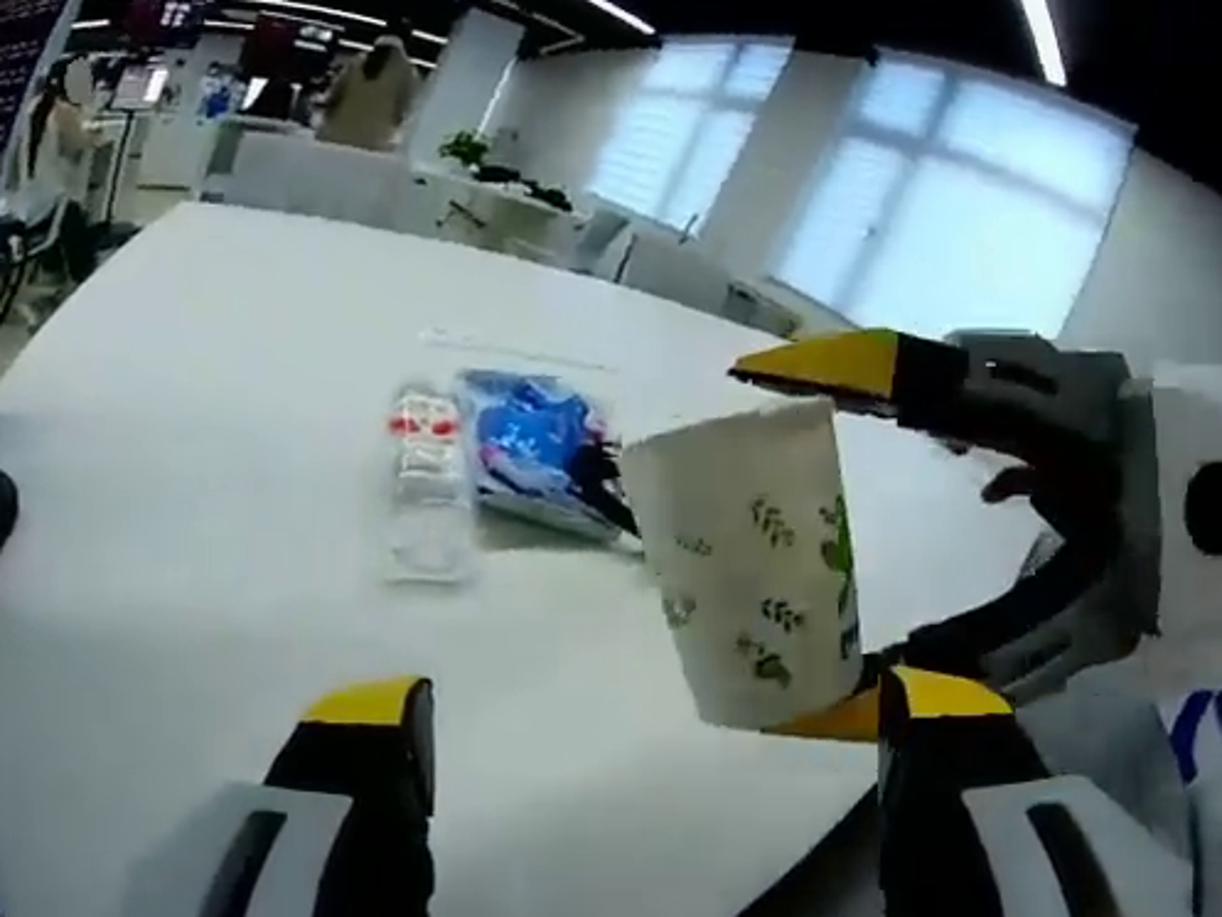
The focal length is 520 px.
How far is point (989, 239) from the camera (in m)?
2.054
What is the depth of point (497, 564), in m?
0.299
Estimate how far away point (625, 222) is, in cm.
269.0
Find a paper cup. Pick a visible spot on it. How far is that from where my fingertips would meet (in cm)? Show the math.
Where the fingertips would meet: at (645, 652), depth ≈ 12.4 cm
Paper cup: at (736, 495), depth ≈ 11.9 cm
Ahead = object depth - fingertip depth = 11.9 - 12.4 = -0.5 cm
Right of the fingertips ≈ 2.1 cm
Down from the fingertips ≈ -4.0 cm
Total distance = √(ahead² + right² + down²) = √((-0.5)² + 2.1² + (-4.0)²) = 4.5 cm
